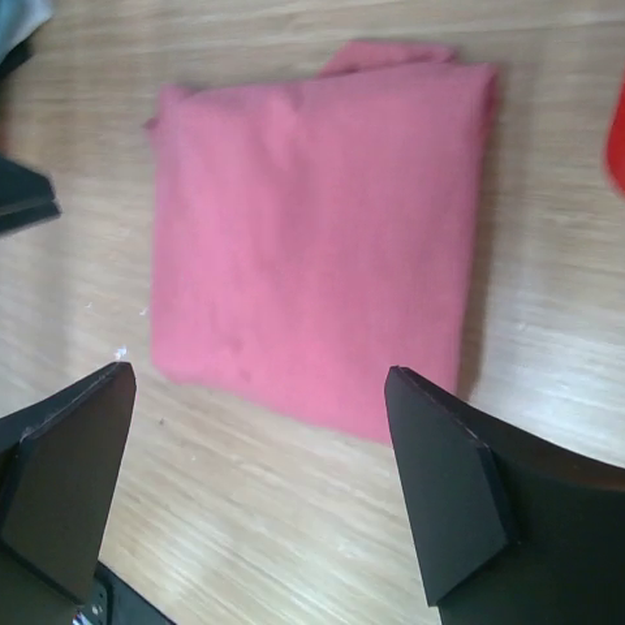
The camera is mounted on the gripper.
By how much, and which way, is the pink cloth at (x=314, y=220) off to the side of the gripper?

right: 1.2 inches

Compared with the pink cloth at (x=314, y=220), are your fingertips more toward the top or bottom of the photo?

bottom

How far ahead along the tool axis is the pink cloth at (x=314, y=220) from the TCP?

5.7 inches

